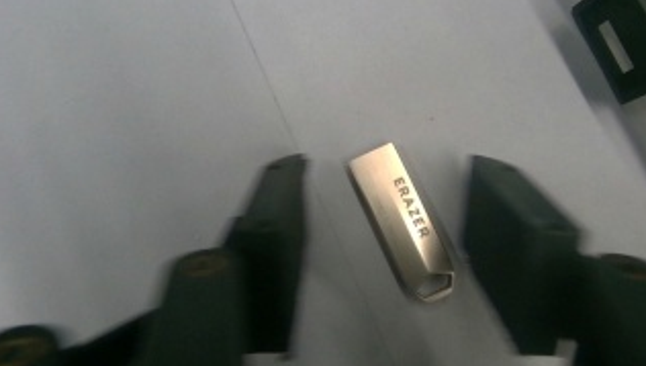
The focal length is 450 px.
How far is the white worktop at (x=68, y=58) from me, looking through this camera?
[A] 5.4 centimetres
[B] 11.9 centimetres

[B] 11.9 centimetres

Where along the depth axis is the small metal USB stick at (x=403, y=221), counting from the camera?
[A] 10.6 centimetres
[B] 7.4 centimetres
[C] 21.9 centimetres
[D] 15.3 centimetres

[A] 10.6 centimetres

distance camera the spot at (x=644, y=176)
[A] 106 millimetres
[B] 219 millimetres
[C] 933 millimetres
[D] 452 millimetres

[A] 106 millimetres

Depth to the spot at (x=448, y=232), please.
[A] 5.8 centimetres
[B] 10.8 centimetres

[B] 10.8 centimetres

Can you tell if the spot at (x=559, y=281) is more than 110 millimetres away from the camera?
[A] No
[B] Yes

[A] No

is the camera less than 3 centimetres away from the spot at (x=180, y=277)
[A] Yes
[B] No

[B] No

